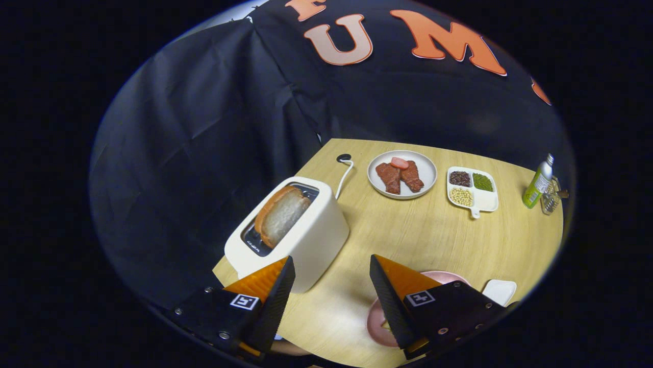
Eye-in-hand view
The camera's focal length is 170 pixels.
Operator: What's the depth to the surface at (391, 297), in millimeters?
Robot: 75
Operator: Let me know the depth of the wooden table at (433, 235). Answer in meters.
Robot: 0.305
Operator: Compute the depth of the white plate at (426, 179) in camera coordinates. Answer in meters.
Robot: 0.415
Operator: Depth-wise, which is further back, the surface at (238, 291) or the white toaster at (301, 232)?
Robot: white toaster at (301, 232)
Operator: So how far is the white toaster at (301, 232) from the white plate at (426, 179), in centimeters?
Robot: 37.9
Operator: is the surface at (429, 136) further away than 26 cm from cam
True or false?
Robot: true
